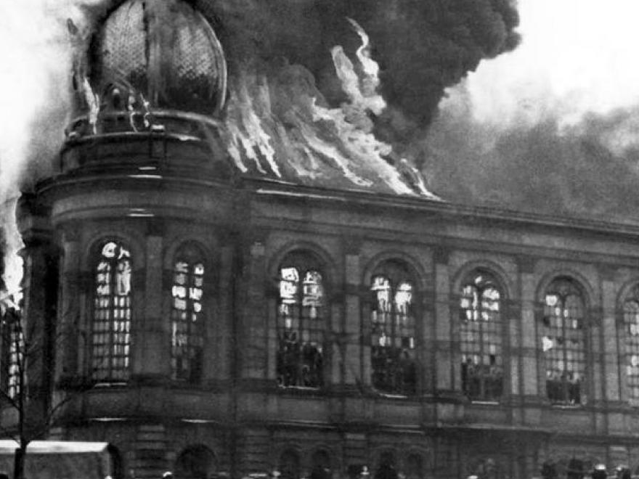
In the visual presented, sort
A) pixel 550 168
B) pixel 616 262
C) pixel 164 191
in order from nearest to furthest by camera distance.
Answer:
pixel 164 191, pixel 616 262, pixel 550 168

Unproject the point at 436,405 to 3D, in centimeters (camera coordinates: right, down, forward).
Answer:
(395, 559, 5153)

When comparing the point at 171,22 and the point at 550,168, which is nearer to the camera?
the point at 171,22

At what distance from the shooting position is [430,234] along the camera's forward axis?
52593mm

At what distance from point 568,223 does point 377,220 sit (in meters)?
7.73

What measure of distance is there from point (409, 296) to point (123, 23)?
44.0 feet

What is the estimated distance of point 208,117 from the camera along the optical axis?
51.8 meters

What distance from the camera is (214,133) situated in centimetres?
5164

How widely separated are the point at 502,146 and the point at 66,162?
24.4m

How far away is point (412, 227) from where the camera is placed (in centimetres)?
5231

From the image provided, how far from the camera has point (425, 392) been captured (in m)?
51.7

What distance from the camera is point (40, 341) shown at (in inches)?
1957

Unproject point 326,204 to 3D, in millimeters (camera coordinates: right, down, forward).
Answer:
(228, -1166, 50588)

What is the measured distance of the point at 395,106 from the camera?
64.4 m

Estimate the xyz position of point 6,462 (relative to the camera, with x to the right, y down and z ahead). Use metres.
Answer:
(-8.11, 5.78, 39.59)

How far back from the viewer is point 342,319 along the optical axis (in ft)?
166

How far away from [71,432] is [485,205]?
1728 cm

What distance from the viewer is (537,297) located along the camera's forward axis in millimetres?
54418

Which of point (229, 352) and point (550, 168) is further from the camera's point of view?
point (550, 168)

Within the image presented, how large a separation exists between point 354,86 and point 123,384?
1701cm

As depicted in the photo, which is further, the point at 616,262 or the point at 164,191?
the point at 616,262

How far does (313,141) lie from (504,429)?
12347 mm

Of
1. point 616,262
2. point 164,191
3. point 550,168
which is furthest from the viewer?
point 550,168
